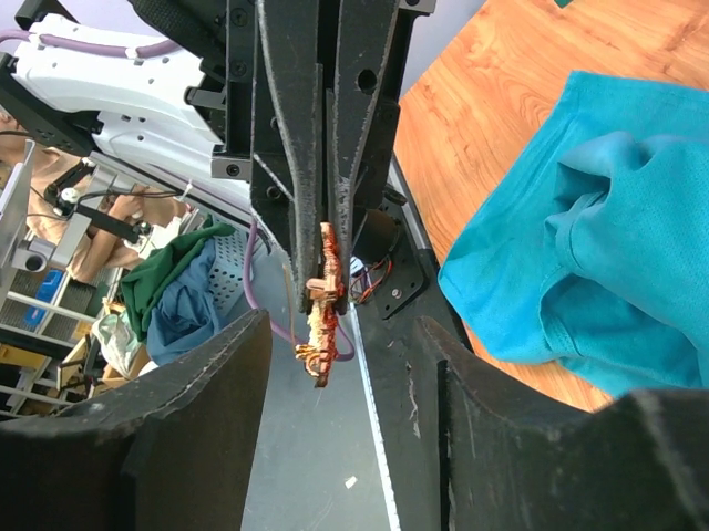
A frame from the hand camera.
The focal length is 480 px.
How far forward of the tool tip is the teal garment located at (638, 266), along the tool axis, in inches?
about 2.1 in
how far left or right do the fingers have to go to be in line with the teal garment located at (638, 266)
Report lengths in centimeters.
right 13.2 cm
